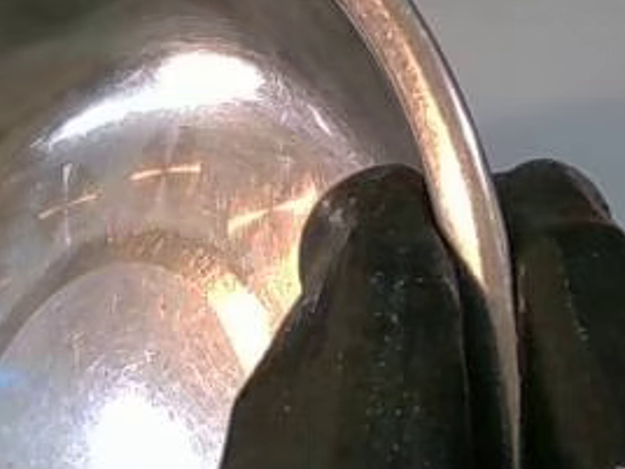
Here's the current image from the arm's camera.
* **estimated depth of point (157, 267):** 15 cm
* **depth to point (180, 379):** 14 cm
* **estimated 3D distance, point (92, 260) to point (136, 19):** 4 cm
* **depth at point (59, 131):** 17 cm
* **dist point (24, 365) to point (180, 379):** 4 cm
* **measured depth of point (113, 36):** 16 cm
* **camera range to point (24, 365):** 16 cm
